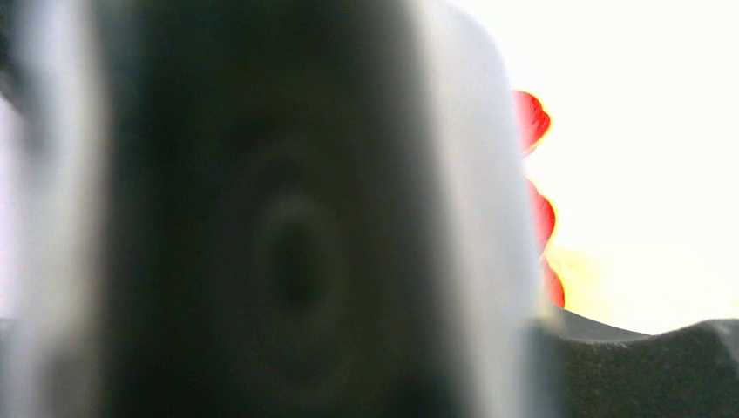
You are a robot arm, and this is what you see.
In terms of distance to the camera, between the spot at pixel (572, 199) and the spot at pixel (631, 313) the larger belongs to the spot at pixel (572, 199).
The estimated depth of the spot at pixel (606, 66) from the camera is 39.4 cm.
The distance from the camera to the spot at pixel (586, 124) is 43.7 cm.
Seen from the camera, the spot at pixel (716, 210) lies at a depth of 42.8 cm.
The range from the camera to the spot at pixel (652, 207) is 45.9 cm.
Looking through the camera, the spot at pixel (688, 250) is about 45.9 cm away.
